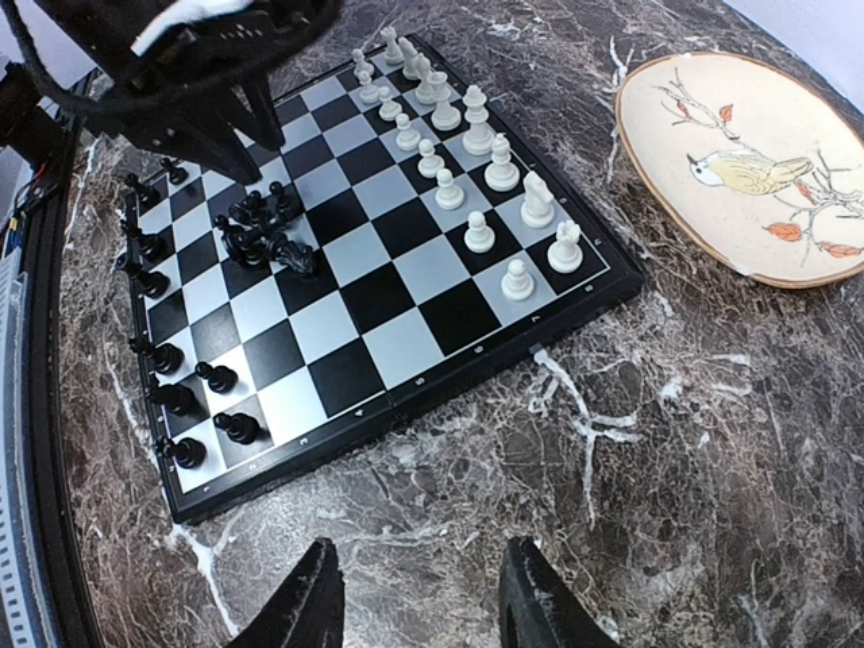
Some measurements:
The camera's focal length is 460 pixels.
What is the lateral distance, with direction, from the gripper tips to the round beige plate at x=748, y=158? (Unit: centimeters)
21.3 centimetres right

Please estimate how far the black pawn at x=240, y=428 lies ahead of the gripper tips along its pointing axis. (Unit: centimeters)
11.3 centimetres

Say the depth of the chessboard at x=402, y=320. (Unit: centimeters)
23.3 centimetres

